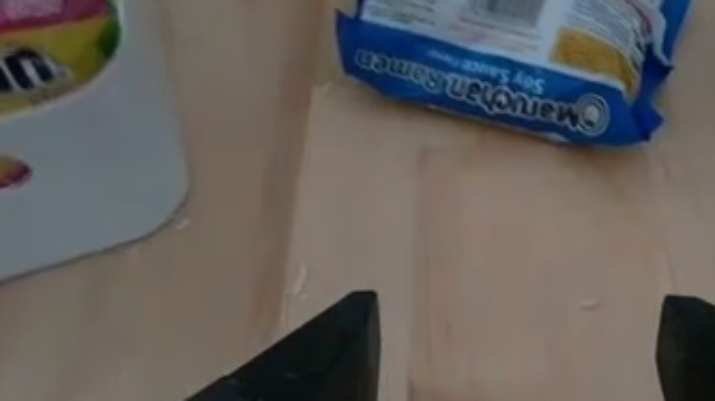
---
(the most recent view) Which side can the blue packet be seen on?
right

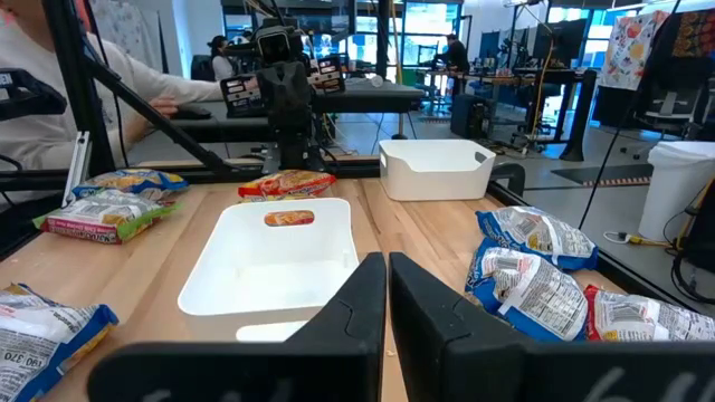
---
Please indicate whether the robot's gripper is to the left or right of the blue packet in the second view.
left

